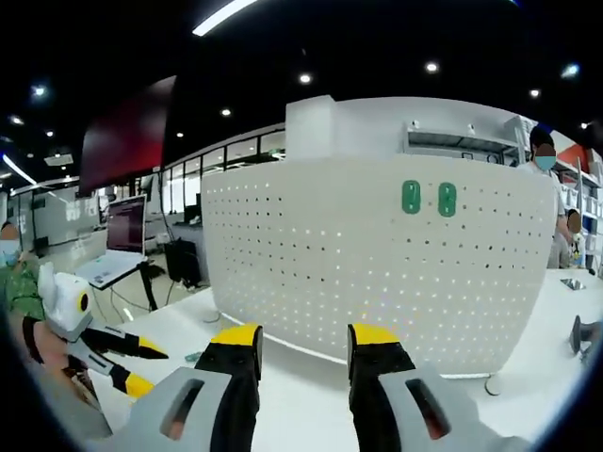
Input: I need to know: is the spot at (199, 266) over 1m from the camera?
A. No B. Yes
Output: B. Yes
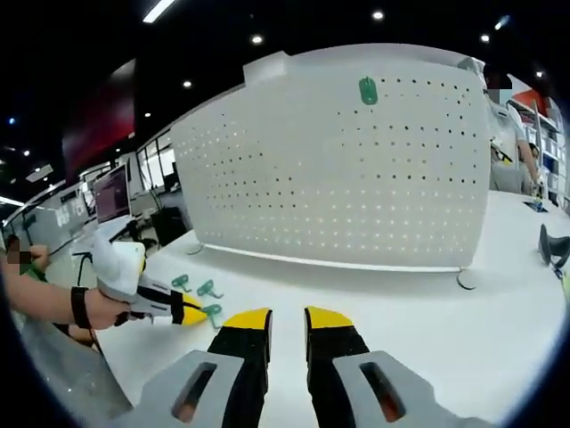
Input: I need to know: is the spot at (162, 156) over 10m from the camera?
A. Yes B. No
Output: B. No
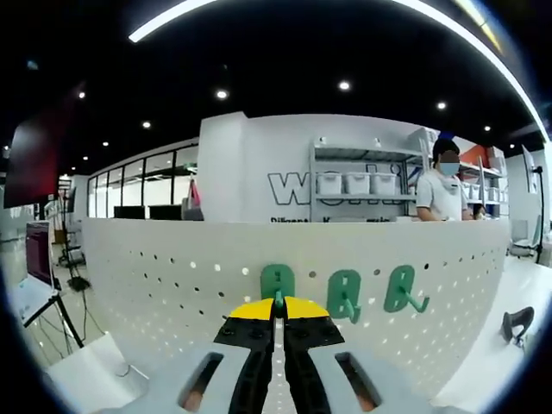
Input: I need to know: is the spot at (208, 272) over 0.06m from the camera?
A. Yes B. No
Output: A. Yes
